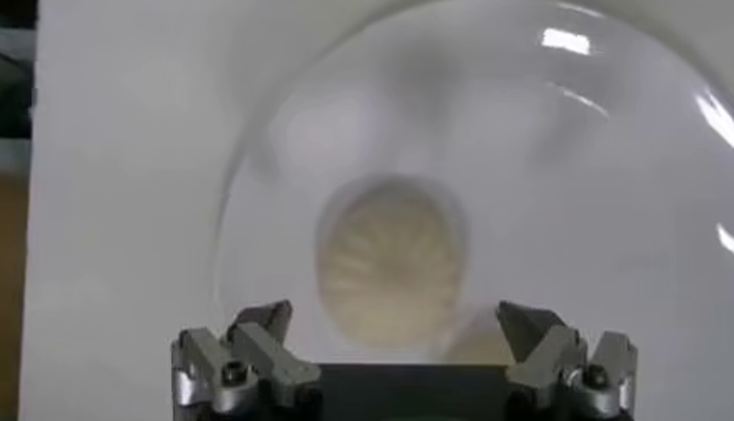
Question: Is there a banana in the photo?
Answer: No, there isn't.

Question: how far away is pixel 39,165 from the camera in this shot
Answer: 32.1 centimetres.

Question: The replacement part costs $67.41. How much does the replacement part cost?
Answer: The replacement part costs $67.41.

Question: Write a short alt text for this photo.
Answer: Gripper above a pale round item on a shiny dish

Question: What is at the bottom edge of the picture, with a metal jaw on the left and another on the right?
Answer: A robot gripper

